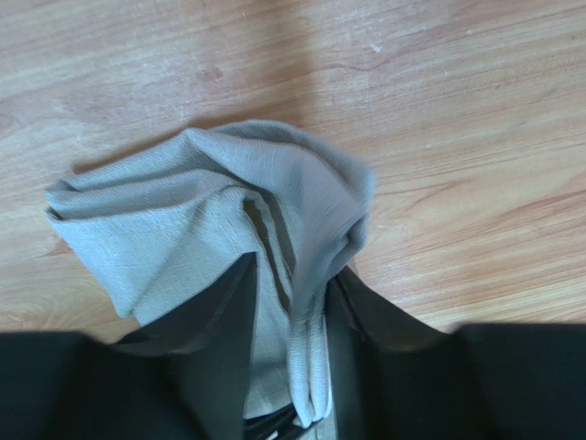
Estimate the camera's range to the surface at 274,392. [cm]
Approximately 20.6 cm.
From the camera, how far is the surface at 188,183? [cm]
It's roughly 16.8 cm from the lens.
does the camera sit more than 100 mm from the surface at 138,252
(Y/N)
Y
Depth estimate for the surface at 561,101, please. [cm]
Roughly 16.0 cm.
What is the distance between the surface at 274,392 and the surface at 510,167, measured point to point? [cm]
They're about 15.9 cm apart.
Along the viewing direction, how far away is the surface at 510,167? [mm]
About 176 mm.
